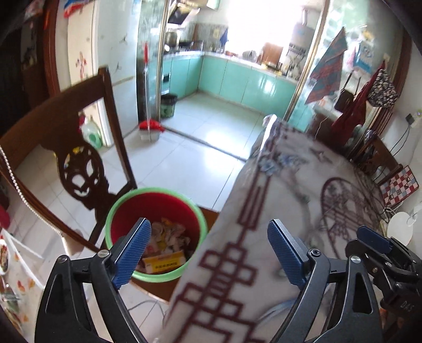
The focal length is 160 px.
farther item, the red mop at pixel column 151, row 127 vs the table at pixel column 303, row 185: the red mop
pixel column 299, row 131 farther than the dark wooden chair at pixel column 79, row 163 by: 29 centimeters
which farther pixel column 180, row 232 or pixel column 317, row 87: pixel column 317, row 87
sensor-to-yellow box at pixel column 165, row 261 distance: 43 centimeters
straight-line distance the dark wooden chair at pixel column 79, row 163 to pixel column 180, row 232: 37 centimeters
